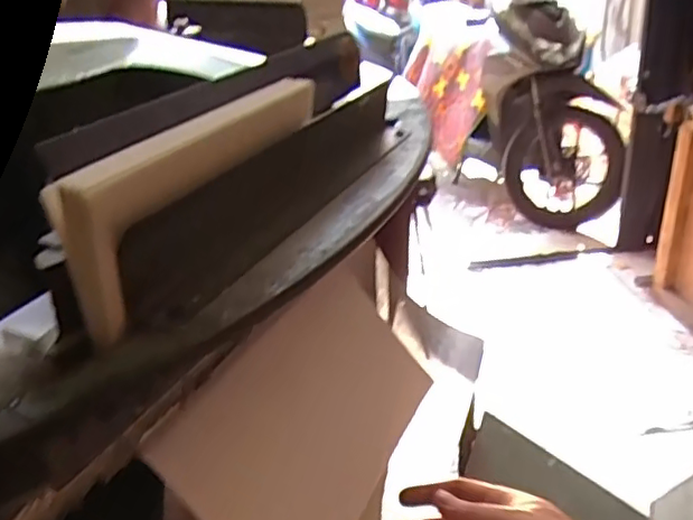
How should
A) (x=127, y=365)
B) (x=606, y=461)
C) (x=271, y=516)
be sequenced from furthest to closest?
(x=606, y=461) > (x=271, y=516) > (x=127, y=365)

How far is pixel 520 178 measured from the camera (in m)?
2.276

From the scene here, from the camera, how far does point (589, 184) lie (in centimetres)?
218.6

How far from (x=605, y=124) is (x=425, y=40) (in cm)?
90.0

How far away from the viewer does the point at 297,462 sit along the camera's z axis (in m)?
0.503

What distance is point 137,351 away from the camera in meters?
0.312

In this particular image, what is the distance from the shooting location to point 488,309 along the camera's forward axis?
1992mm

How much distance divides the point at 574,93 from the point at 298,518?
5.979ft

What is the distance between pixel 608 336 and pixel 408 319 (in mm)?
1247

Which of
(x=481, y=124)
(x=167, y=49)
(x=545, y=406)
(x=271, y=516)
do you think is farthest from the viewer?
(x=481, y=124)

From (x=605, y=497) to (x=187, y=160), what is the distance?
0.684 m

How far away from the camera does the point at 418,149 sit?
54.2 centimetres

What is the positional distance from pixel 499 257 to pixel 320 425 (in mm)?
1655

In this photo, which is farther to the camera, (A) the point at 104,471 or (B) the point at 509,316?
(B) the point at 509,316

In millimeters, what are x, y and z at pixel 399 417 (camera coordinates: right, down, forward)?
(45, 133, 546)

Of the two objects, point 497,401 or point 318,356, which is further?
point 497,401

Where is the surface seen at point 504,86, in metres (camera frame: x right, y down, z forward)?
(0.510, -0.559, 2.079)

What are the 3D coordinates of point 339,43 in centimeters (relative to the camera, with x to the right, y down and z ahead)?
(-0.6, -18.4, 54.6)

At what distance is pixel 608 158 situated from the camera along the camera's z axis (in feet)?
6.970

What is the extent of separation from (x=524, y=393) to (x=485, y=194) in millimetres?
1008

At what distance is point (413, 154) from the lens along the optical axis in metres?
0.535

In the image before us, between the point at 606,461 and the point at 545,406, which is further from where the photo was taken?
the point at 545,406

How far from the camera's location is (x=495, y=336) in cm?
196.3
